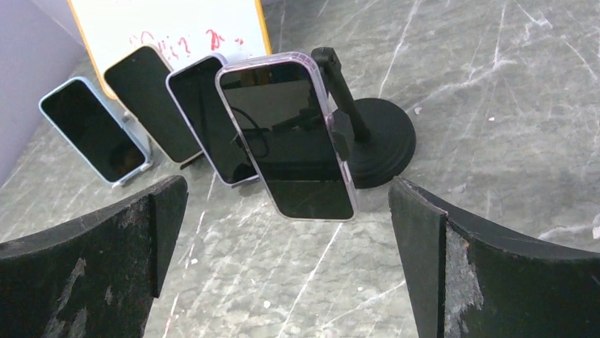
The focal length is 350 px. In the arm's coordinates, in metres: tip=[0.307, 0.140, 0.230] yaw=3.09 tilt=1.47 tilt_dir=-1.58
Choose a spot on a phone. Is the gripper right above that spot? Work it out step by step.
Phone: at (291, 139)
Where the gripper would land: (386, 288)
Gap right in the picture ≈ -0.031 m
Gap up in the picture ≈ 0.079 m
Picture right, in the arm's axes = (cos(yaw), sin(yaw)) = (cos(3.09), sin(3.09)) = (-0.999, 0.052)
Picture up, in the arm's axes = (-sin(yaw), cos(yaw)) = (-0.052, -0.999)
Move = gap right × picture right + gap up × picture up = -0.031 × (-0.999, 0.052) + 0.079 × (-0.052, -0.999) = (0.027, -0.081) m
Target = tip + move = (0.307, 0.140) + (0.027, -0.081) = (0.334, 0.059) m
Distance to move = √(0.027² + (-0.081)²) = 0.085 m
Lined up (within 0.02 m)? 0.085 ≥ 0.02, so no
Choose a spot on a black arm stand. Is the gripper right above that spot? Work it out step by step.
Black arm stand: at (384, 145)
Where the gripper would land: (386, 288)
Gap right in the picture ≈ 0.020 m
Gap up in the picture ≈ 0.140 m
Picture right, in the arm's axes = (cos(yaw), sin(yaw)) = (cos(3.09), sin(3.09)) = (-0.999, 0.052)
Picture up, in the arm's axes = (-sin(yaw), cos(yaw)) = (-0.052, -0.999)
Move = gap right × picture right + gap up × picture up = 0.020 × (-0.999, 0.052) + 0.140 × (-0.052, -0.999) = (-0.027, -0.139) m
Target = tip + move = (0.307, 0.140) + (-0.027, -0.139) = (0.280, 0.001) m
Distance to move = √((-0.027)² + (-0.139)²) = 0.142 m
Lined up (within 0.02 m)? 0.142 ≥ 0.02, so no
